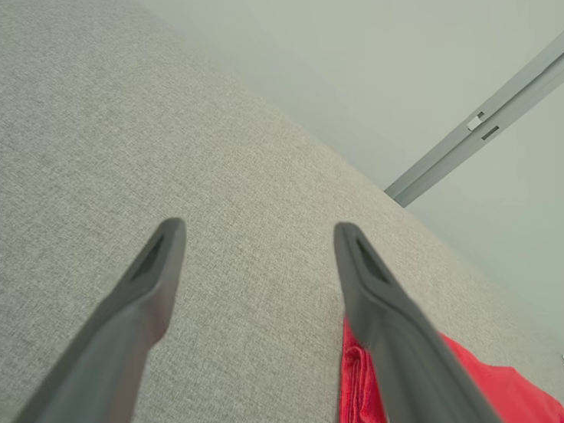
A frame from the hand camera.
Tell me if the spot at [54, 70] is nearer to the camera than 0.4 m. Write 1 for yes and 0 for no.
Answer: 1
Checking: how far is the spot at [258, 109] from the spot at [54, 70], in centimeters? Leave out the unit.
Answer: 21.4
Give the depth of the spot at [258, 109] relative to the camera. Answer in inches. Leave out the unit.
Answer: 16.6
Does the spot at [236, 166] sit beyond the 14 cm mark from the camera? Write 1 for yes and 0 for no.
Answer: 1
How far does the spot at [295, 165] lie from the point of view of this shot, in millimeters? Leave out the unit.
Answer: 381
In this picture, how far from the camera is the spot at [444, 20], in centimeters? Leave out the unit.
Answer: 71.4
